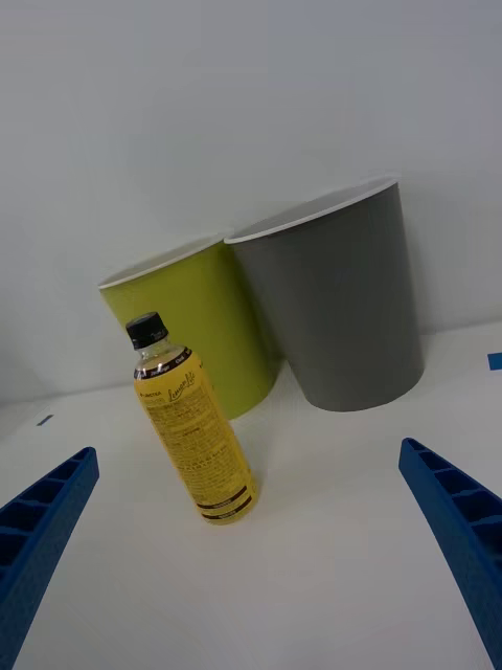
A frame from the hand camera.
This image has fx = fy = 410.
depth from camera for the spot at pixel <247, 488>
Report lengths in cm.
The depth is 38.8 cm.
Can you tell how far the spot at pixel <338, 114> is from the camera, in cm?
Roughly 49.6 cm.
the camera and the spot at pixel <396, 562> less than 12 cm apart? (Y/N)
N
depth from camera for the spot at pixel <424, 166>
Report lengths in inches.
Somewhere near 19.5 in.
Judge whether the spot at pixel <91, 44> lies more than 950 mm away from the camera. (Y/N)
N
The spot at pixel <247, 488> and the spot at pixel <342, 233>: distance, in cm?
Just about 25.6 cm.
